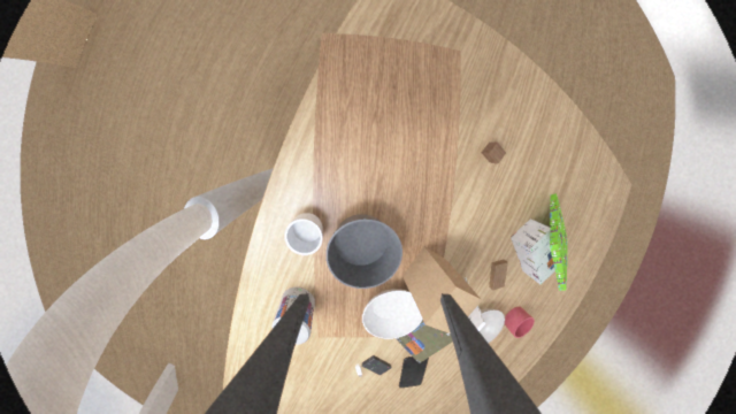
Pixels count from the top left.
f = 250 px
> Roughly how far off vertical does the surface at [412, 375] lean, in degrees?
~90 degrees.
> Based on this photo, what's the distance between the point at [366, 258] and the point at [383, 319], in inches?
~6.6 in.
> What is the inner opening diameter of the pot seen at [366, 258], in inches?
~5.0 in.
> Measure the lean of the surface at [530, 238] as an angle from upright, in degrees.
~1 degree.
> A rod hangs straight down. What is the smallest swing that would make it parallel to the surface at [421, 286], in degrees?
~0 degrees.
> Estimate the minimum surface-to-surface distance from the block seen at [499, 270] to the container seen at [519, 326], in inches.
~5.0 in.
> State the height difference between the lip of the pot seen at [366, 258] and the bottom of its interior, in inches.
~2.7 in.
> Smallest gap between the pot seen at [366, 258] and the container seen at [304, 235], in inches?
~0.5 in.
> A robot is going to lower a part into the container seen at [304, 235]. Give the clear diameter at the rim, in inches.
~2.4 in.
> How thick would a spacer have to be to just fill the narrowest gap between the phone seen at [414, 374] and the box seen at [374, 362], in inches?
~1.3 in.
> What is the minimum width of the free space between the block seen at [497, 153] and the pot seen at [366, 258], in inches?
~9.6 in.
